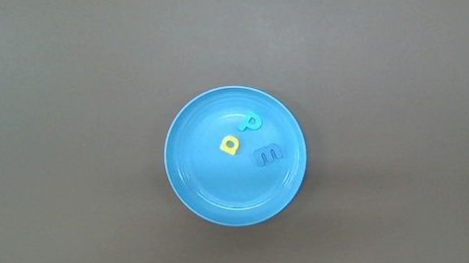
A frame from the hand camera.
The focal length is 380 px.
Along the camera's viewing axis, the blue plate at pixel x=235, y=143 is 54.8 centimetres out.
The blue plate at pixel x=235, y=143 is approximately 19.6 centimetres in width.
